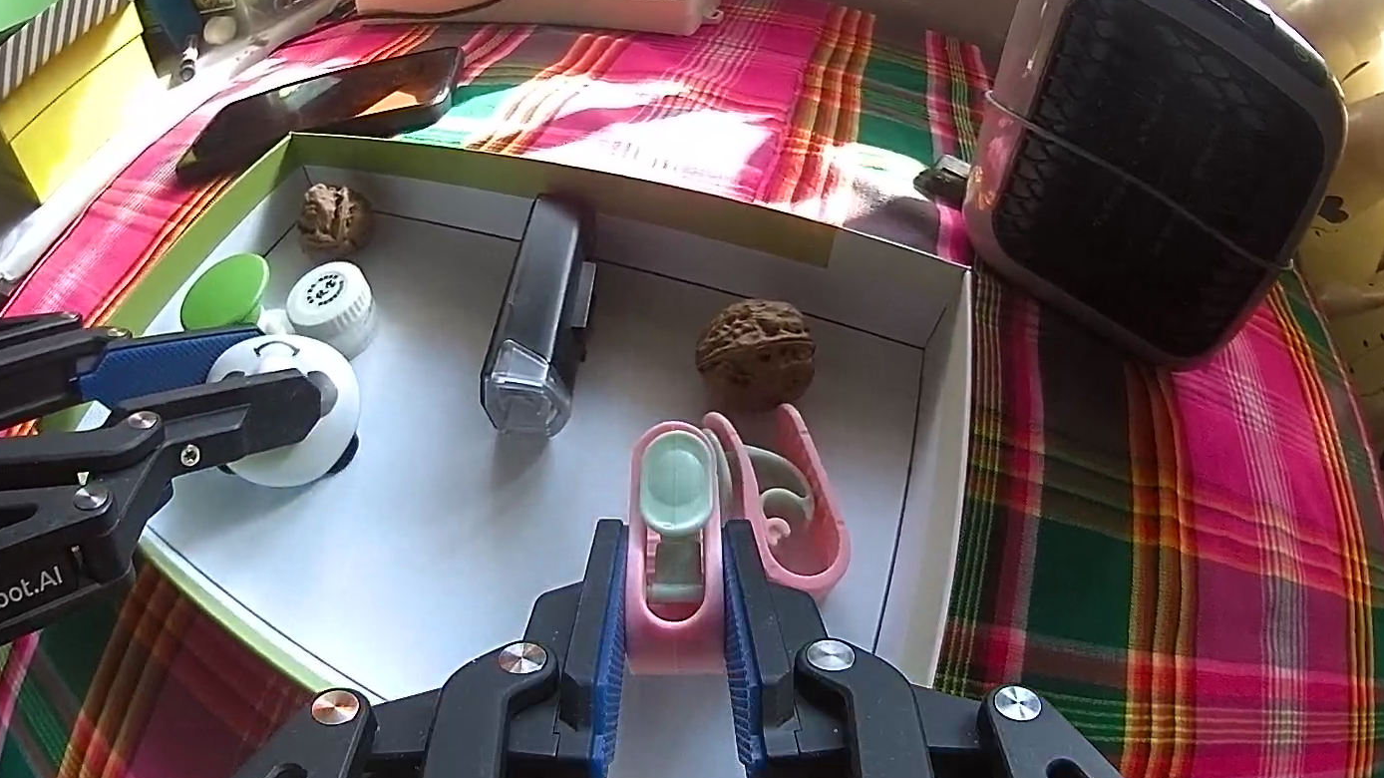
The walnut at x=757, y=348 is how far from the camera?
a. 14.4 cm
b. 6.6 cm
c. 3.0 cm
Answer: a.
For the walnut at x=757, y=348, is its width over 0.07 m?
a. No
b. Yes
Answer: a.
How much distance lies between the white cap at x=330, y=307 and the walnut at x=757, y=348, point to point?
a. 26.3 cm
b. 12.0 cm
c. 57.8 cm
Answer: b.
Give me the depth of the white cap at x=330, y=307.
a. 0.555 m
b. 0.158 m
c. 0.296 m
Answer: b.
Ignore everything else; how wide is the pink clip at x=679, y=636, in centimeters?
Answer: 1.7 cm
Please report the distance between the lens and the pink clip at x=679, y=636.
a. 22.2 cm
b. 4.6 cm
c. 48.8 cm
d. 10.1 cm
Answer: d.
